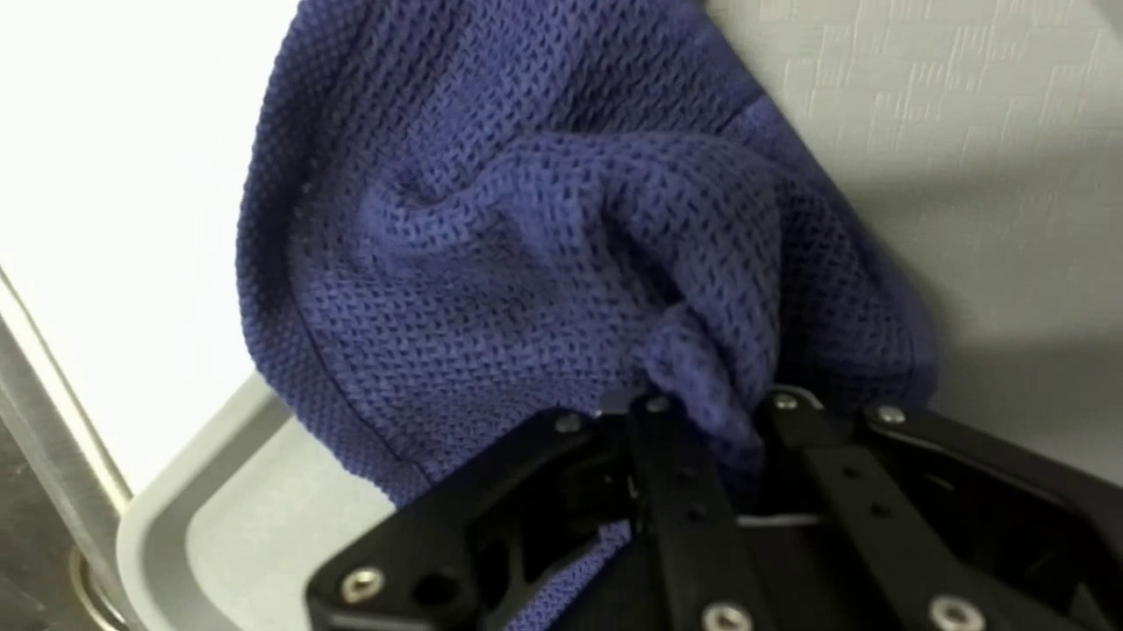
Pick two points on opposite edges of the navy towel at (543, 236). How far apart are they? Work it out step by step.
Physical size ≈ 17.8 cm
Edges: (237, 262), (851, 210)
Apparent size = √((851 - 237)² + (262 - 210)²) = 616 px
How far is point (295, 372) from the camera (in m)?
0.197
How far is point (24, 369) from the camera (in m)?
0.265
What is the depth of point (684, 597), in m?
0.073
